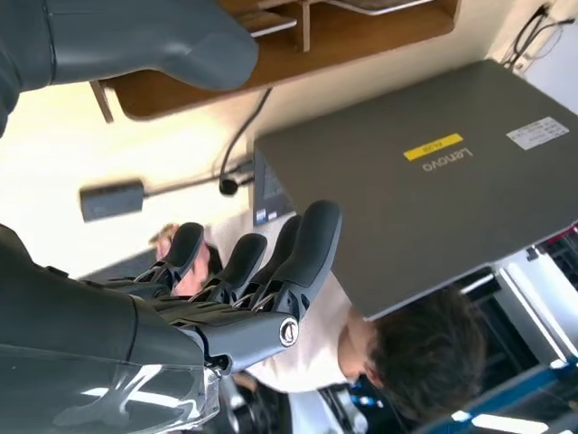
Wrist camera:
[INFO] camera proximity the spot at pixel (195, 175) vs the spot at pixel (211, 199): The spot at pixel (195, 175)
[INFO] the spot at pixel (551, 40)–the spot at pixel (98, 230) distance: 26.8 inches
[INFO] depth of the spot at pixel (422, 84): 21.4 inches
[INFO] point-to-point distance the spot at pixel (195, 175)–the spot at pixel (211, 199): 3.2 inches
[INFO] the spot at pixel (551, 40) or the spot at pixel (1, 174) nearer camera: The spot at pixel (1, 174)
[INFO] estimated depth of the spot at pixel (577, 258): 202.7 inches
[INFO] Euclidean the spot at pixel (422, 84)–the spot at pixel (1, 174): 20.2 inches
